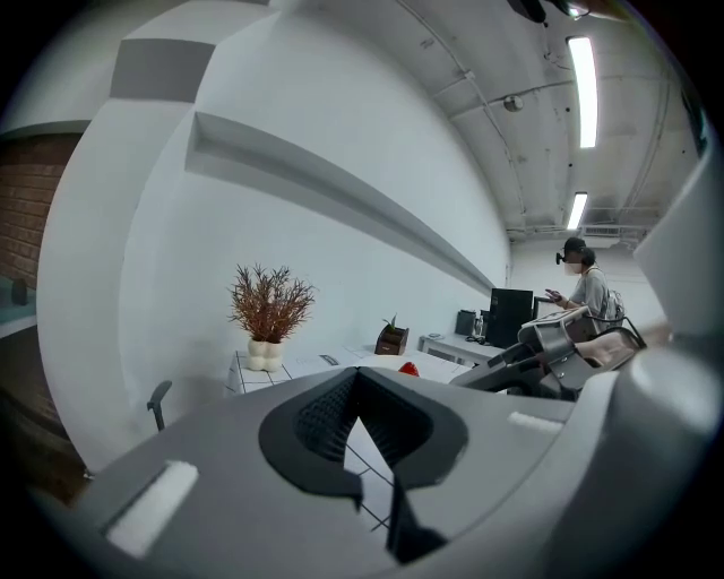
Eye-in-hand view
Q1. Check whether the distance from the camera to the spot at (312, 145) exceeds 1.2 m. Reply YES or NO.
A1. NO

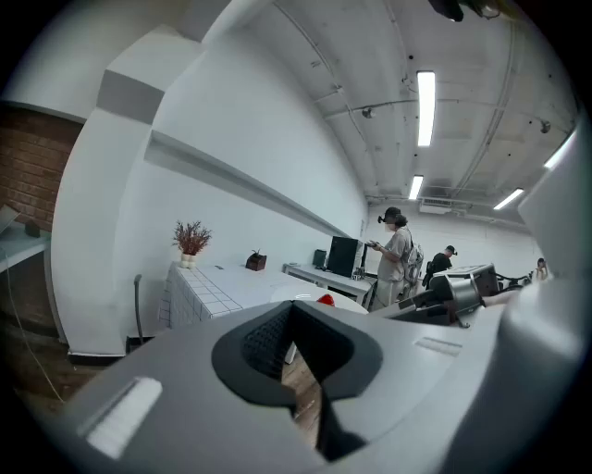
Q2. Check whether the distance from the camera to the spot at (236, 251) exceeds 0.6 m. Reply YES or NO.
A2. YES

